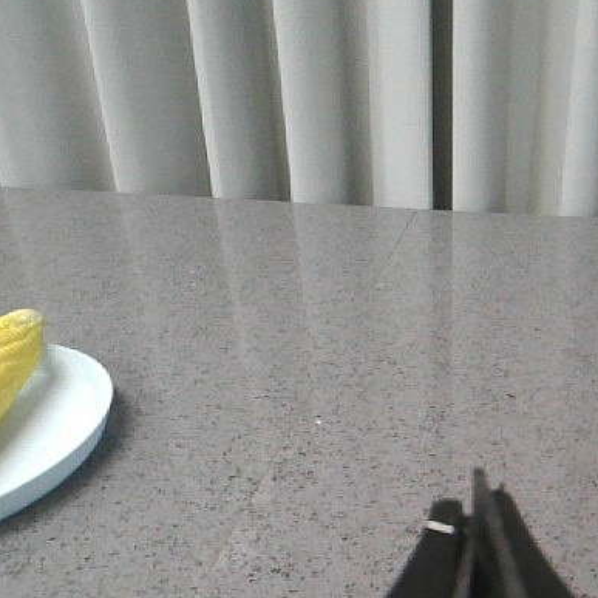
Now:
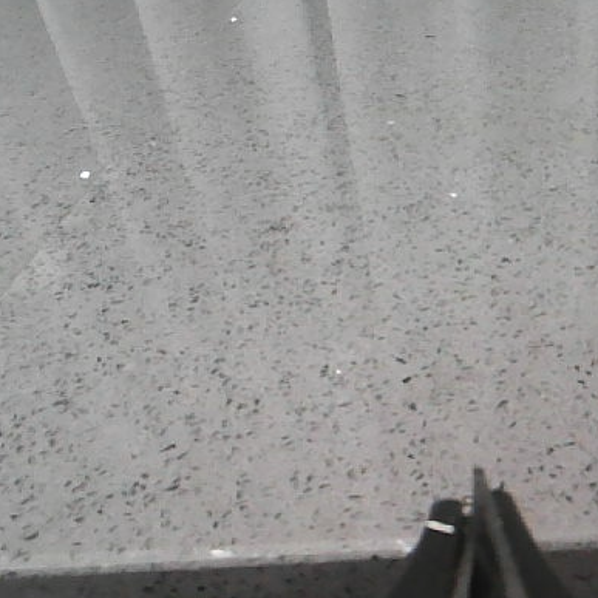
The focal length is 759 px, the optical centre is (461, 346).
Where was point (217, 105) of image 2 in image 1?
[367, 386]
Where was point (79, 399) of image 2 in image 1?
out of view
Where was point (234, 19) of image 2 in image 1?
[380, 284]
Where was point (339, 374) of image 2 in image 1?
out of view
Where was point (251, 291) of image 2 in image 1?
hidden
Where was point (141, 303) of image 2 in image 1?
[310, 596]
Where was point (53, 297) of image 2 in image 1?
[247, 579]
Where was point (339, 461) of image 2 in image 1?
out of view
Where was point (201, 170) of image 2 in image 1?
[354, 458]
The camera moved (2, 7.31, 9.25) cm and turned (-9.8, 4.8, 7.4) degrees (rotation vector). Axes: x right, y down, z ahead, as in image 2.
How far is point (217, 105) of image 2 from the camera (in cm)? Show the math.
In image 1: (367, 386)
Lens distortion: small
Without the rotation = (367, 386) rotated by (9.8, -4.8, -7.4) degrees = (299, 272)
Shift in y = 272 - 105 = 167 px
Pixels from centre = 272 - 346 = -74 px
Depth = (focal length * move down - pixels from centre * move ahead) / shift = (759 * 7.31 - (-74) * 9.25) / 167 = (5548.29 - (-684.5)) / 167 = 6232.79 / 167 = 37.3 cm
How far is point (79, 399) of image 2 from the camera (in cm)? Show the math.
In image 1: out of view, so can't triangulate
Depth by eye: about 20.8 cm
